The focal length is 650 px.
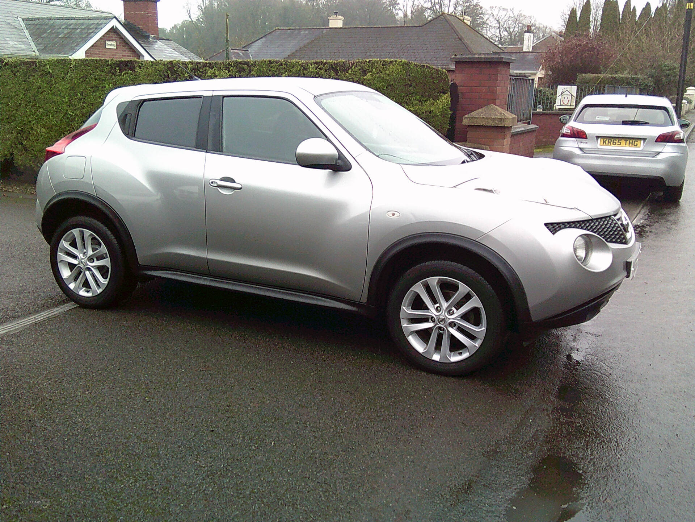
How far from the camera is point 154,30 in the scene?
42562mm

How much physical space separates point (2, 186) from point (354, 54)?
35.3 metres

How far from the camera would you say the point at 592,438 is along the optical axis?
11.3ft

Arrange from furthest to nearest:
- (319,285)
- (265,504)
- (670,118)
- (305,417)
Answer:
(670,118) → (319,285) → (305,417) → (265,504)

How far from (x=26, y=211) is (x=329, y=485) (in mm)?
8397

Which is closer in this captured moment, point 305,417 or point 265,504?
point 265,504

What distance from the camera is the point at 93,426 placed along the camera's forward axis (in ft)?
11.5

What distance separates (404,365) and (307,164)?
1.46 m

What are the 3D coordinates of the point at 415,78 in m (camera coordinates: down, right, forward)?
(-2.87, 1.07, 10.30)

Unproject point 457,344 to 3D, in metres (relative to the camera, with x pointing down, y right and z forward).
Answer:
(0.53, 0.70, 4.16)

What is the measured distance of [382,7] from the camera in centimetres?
7031

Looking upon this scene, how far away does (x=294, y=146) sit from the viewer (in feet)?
14.7

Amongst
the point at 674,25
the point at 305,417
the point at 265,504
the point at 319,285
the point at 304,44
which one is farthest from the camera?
the point at 304,44

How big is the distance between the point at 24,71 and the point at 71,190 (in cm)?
762

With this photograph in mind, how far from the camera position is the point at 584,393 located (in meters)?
3.97

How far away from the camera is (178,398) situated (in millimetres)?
3850

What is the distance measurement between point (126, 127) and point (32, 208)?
5733mm

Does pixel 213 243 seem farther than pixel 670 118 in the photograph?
No

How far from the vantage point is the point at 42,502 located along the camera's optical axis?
288 centimetres

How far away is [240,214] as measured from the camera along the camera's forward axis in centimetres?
451

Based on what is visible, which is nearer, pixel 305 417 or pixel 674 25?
pixel 305 417

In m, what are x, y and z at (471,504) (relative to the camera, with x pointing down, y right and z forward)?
(1.07, 0.54, 2.88)

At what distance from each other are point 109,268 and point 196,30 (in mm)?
69127
